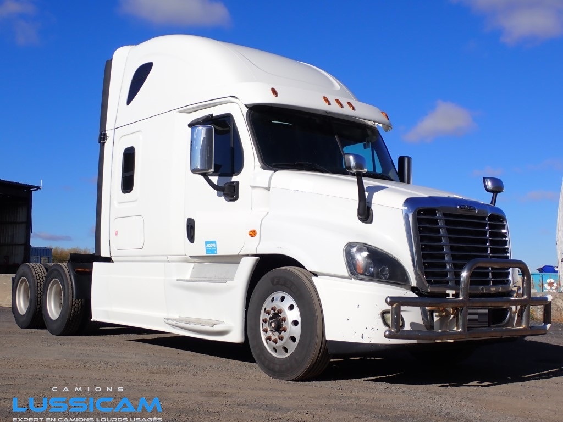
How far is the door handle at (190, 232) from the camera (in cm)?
783.1
